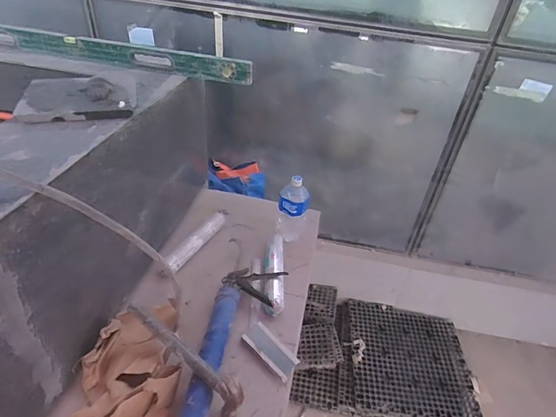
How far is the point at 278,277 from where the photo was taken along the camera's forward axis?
101.0cm

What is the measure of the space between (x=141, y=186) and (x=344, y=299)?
4.303 ft

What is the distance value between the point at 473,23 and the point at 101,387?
140.2cm

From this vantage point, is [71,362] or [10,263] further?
[71,362]

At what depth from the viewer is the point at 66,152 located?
667 millimetres

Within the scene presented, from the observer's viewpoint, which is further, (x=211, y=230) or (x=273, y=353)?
(x=211, y=230)

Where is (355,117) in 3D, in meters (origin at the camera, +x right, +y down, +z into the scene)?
(0.304, -0.357, 1.421)

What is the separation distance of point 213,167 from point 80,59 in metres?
0.65

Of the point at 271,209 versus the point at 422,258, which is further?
the point at 422,258

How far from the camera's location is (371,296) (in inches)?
73.36

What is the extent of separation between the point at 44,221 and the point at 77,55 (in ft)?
2.10

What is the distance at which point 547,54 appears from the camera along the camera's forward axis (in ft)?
4.51

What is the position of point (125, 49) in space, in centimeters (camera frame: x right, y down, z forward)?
(-41.5, -43.5, 101.9)

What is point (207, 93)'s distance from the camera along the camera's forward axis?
1.43m

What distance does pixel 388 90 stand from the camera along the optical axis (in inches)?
52.55

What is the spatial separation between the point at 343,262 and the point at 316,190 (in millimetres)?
414

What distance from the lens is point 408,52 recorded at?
4.100 feet

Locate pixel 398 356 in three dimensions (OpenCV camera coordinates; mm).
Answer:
(554, 675, 1654)

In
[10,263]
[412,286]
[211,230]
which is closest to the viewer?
[10,263]

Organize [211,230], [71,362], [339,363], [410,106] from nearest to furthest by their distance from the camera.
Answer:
[71,362]
[211,230]
[410,106]
[339,363]

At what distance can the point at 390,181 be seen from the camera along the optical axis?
1544mm

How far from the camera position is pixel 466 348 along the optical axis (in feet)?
5.69

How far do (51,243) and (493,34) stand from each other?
1.27m
